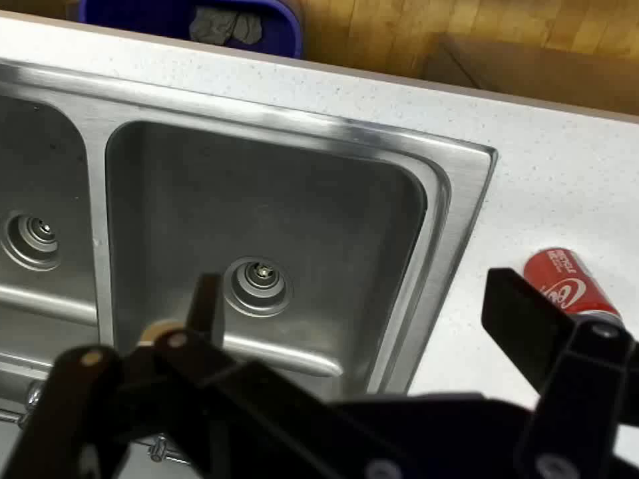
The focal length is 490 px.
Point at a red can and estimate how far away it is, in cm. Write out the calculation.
Location: (560, 282)
Edges: (535, 254), (603, 311)
Span in pixels = sqrt((603 - 535)^2 + (311 - 254)^2) = 89 px
Actual span: about 8.3 cm
Depth = focal length * actual span / span in pixels = 490 * 8.3 / 89 = 45.7 cm
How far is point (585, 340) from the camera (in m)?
0.12
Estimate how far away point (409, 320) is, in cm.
56.6
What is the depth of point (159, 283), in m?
0.76
